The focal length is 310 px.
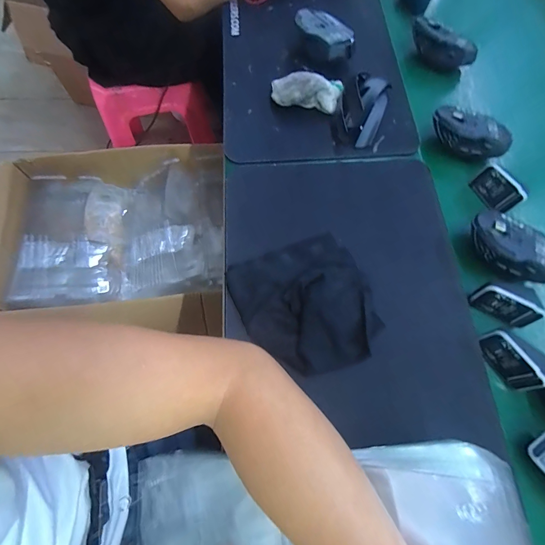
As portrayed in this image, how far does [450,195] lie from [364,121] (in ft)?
0.592

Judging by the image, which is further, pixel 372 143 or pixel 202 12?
pixel 202 12

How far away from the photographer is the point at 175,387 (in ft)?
0.701

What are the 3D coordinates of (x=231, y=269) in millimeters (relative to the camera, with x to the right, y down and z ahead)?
(-52, -4, 392)

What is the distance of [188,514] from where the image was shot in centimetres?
38.7

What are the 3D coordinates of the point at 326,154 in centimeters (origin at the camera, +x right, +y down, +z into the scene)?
(8.1, -17.8, 46.2)

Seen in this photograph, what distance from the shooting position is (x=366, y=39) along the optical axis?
0.556m

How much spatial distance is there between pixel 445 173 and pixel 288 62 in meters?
0.329

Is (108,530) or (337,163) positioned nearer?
(108,530)

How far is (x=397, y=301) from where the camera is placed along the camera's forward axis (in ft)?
1.317

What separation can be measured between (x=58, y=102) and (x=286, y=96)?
148.4 centimetres

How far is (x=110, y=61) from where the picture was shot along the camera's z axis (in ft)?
2.462

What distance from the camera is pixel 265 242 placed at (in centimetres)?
41.1

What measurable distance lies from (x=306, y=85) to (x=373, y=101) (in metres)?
0.103

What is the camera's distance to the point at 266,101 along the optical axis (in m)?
0.494

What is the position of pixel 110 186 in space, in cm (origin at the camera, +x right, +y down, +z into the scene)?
(-44.6, -23.7, 84.2)

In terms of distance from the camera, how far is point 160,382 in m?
0.208

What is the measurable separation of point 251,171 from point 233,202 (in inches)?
2.27

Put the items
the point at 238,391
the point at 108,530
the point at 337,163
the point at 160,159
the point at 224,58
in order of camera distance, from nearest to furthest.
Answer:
the point at 238,391 < the point at 108,530 < the point at 337,163 < the point at 224,58 < the point at 160,159

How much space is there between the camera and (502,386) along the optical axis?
1.186 feet

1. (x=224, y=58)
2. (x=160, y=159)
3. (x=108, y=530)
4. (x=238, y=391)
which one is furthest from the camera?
(x=160, y=159)

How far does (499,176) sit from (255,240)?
34.8 cm

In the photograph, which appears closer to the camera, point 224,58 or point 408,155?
point 408,155
